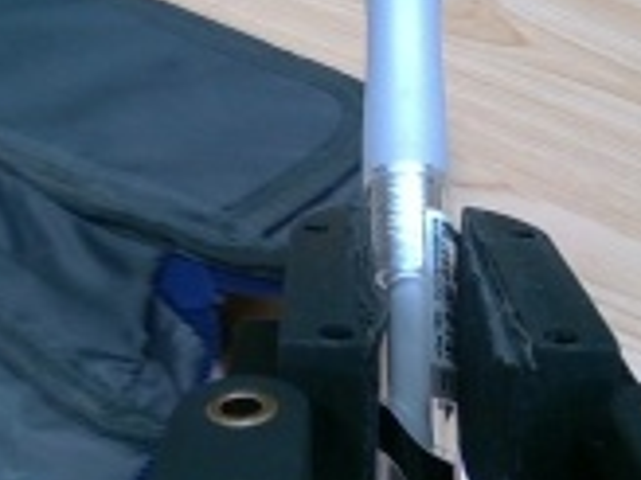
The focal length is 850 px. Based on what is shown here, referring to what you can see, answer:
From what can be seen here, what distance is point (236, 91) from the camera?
9.00 inches

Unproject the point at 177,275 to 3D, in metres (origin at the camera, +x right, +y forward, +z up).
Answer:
(-0.030, 0.181, -0.007)

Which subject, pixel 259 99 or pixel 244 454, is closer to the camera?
pixel 244 454

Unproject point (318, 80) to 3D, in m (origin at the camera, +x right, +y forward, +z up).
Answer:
(0.000, 0.240, 0.045)

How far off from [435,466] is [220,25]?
0.650 feet

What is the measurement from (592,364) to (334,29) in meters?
0.224

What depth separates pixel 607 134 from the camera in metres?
0.262

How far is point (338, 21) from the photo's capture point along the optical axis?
11.18 inches

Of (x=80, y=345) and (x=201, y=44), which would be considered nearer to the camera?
(x=80, y=345)

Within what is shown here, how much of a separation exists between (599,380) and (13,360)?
0.155 metres

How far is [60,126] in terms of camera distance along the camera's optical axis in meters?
0.204

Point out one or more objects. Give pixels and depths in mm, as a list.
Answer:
- silver pen (404, 119): 106 mm

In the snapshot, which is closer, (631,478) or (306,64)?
(631,478)

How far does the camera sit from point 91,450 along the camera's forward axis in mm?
188

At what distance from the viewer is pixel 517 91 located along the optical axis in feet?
0.887

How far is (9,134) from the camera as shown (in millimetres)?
196

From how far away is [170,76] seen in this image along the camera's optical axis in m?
0.230

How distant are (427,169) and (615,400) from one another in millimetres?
38
